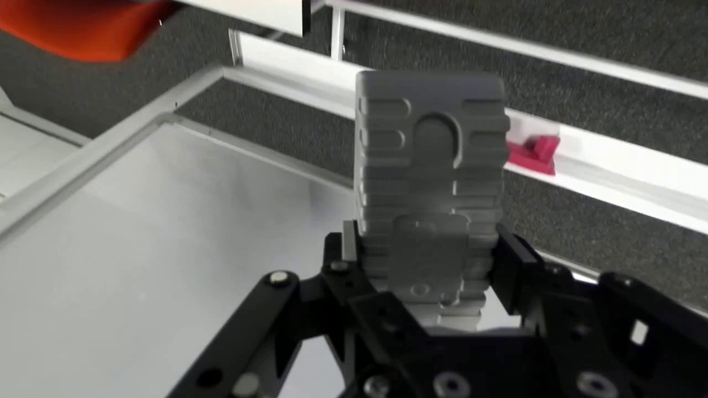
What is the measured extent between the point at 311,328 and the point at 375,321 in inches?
1.47

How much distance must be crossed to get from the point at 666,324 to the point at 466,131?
0.080 m

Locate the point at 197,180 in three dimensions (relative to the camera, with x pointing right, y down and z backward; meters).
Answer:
(-0.223, -0.027, -0.558)

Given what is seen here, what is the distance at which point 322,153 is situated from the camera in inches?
73.66

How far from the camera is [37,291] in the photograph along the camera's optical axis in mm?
424

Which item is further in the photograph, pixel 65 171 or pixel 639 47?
pixel 639 47

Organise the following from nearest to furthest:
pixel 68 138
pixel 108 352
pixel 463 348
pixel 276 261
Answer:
1. pixel 463 348
2. pixel 108 352
3. pixel 276 261
4. pixel 68 138

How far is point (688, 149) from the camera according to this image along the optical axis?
1.167 m

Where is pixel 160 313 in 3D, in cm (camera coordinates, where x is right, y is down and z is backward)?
(-20.9, 12.8, -42.0)

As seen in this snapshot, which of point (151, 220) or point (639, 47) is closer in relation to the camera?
point (151, 220)

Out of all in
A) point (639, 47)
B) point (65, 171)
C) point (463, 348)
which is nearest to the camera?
point (463, 348)

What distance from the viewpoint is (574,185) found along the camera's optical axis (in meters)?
0.641

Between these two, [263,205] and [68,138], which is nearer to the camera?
[263,205]

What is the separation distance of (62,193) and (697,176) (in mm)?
923

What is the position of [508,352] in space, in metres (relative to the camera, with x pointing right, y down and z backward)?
(0.037, 0.036, -0.087)

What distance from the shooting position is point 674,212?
60.7 cm

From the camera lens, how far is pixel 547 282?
4.75 inches

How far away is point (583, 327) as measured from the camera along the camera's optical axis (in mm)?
89

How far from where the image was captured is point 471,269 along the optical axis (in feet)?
0.506

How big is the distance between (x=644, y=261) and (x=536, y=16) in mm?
1101

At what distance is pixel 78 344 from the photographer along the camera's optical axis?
390mm

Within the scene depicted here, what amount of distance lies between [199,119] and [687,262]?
2.304 m

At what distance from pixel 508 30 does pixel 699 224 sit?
777 mm
